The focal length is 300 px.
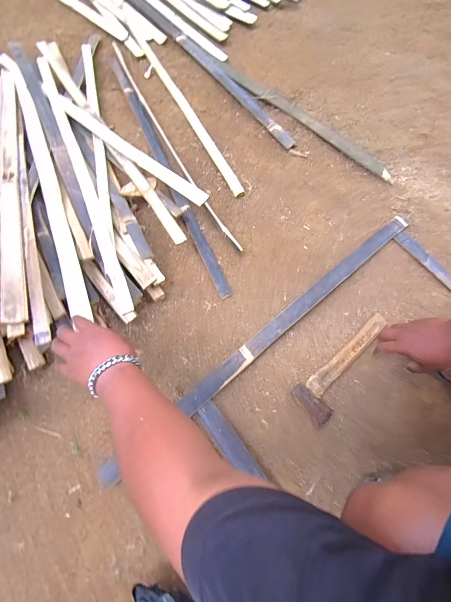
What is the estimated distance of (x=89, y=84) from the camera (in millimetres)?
885

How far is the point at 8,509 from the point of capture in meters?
0.514

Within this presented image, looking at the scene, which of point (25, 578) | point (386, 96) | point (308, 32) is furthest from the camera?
point (308, 32)

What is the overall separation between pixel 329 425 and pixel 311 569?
473 millimetres

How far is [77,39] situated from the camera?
3.497 feet

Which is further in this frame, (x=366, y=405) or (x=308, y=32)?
(x=308, y=32)

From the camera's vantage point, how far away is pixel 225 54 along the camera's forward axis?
102.3 centimetres

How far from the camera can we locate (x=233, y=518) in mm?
208

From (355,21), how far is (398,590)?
1.634 m

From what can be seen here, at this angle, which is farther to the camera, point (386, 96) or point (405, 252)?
point (386, 96)

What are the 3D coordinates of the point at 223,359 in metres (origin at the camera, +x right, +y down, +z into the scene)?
(-0.005, 0.122, 0.620)

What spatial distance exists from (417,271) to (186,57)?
39.52 inches

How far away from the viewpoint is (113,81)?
95.2 cm

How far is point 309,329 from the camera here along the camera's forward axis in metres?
0.667

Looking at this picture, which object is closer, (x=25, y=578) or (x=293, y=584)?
(x=293, y=584)

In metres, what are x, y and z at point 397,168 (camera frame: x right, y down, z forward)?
(0.486, -0.375, 0.839)

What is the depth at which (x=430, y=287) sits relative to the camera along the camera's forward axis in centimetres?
71.1

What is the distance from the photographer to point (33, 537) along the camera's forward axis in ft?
1.657

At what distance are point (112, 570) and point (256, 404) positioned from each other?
358 mm

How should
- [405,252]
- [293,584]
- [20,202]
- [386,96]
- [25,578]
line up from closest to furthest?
[293,584] → [25,578] → [20,202] → [405,252] → [386,96]

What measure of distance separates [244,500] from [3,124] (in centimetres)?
100.1

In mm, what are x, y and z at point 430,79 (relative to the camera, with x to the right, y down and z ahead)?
(694, -752, 1006)

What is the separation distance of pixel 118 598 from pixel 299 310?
0.592 meters
